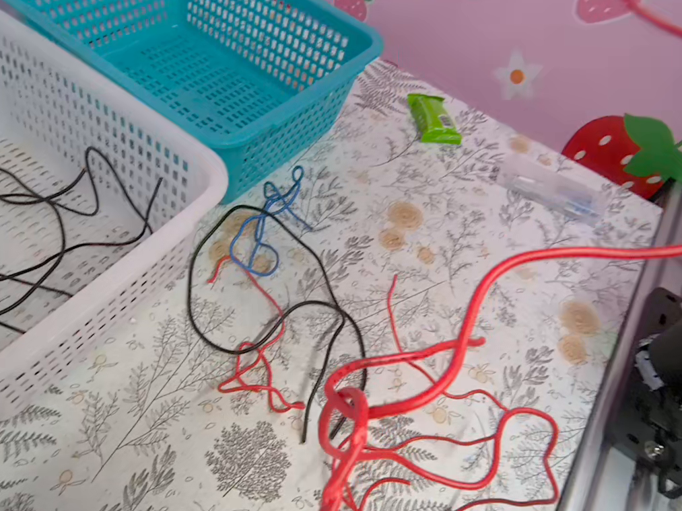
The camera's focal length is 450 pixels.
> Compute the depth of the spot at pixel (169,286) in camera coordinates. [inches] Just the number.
15.8
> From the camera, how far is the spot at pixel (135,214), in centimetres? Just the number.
42.5
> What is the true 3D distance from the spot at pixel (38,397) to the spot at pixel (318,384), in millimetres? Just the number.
211
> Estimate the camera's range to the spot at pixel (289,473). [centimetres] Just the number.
32.0
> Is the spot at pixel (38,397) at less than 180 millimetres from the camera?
No.
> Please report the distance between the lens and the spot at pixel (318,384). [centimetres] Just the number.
36.3
